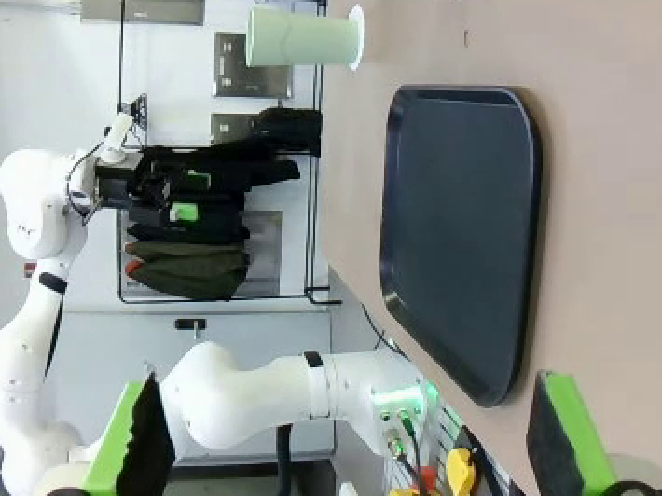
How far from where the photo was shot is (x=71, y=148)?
4.08 meters

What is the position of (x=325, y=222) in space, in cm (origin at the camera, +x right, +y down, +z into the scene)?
(-1.0, -4.3, 115.9)

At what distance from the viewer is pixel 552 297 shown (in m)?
0.47

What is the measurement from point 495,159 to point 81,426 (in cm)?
461.4

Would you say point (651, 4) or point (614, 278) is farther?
point (614, 278)

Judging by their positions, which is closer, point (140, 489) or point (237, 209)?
point (140, 489)

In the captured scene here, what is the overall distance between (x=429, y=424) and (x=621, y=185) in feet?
2.40

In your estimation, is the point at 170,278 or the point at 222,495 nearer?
the point at 170,278

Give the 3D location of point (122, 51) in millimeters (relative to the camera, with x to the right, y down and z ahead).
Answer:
(-1326, -1232, 4013)

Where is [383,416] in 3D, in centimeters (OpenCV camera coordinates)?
(8.3, 27.2, 106.4)

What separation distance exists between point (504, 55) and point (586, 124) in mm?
134

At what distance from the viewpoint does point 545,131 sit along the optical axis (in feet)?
1.55

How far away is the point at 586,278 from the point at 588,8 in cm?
18.1

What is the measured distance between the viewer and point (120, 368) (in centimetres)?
450.7

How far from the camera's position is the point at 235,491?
18.506 feet

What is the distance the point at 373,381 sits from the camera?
1.06 metres

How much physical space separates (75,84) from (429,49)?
3815 mm

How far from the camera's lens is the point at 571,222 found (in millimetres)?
444

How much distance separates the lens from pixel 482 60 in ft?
1.86

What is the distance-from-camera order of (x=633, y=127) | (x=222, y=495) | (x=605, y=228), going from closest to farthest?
(x=633, y=127) < (x=605, y=228) < (x=222, y=495)

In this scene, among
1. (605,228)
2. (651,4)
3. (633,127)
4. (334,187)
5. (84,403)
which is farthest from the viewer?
(84,403)

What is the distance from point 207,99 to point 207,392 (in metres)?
3.52

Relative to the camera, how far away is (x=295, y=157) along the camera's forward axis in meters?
4.46
